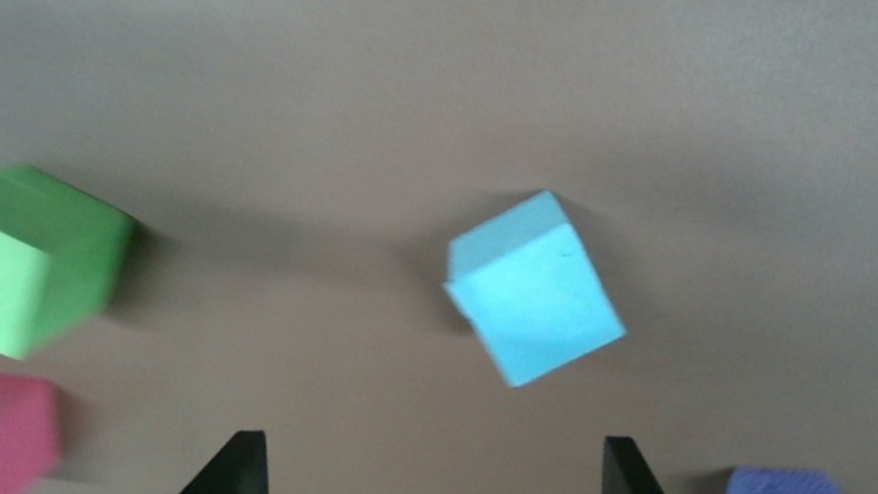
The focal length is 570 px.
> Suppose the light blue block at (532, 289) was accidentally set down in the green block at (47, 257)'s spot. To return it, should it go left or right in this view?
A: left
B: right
B: right
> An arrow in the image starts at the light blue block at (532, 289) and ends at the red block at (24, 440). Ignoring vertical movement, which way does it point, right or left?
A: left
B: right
A: left
